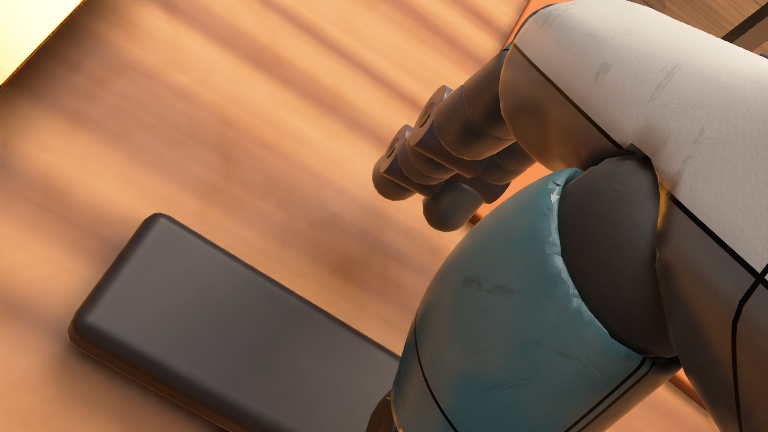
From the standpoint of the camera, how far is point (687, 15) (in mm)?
1878

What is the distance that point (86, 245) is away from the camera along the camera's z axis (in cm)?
22.2

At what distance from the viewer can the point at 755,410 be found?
0.244ft

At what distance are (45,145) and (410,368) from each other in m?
0.173

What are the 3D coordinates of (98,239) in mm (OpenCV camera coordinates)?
(-94, 8, 225)

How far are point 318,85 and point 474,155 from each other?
5.28 inches

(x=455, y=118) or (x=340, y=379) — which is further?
(x=340, y=379)

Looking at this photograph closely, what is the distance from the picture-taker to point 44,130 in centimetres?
23.4

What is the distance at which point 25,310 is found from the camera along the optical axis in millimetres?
203

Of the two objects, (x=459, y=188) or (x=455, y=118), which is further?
(x=459, y=188)

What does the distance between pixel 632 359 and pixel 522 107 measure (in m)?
0.058

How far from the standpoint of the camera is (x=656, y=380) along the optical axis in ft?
0.325

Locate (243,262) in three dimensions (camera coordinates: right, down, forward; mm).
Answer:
(-47, 16, 229)

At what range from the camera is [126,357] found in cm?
19.7

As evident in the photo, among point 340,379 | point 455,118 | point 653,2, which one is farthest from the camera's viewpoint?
point 653,2

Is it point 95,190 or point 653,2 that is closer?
point 95,190

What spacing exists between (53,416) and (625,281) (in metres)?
0.170

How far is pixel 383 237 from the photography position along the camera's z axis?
28.8 cm

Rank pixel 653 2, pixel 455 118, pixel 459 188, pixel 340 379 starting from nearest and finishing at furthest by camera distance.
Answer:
pixel 455 118 < pixel 340 379 < pixel 459 188 < pixel 653 2

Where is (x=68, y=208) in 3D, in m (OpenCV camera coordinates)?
(-0.104, -0.002, 0.225)

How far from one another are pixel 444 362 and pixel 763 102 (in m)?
0.058

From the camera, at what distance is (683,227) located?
0.275 ft
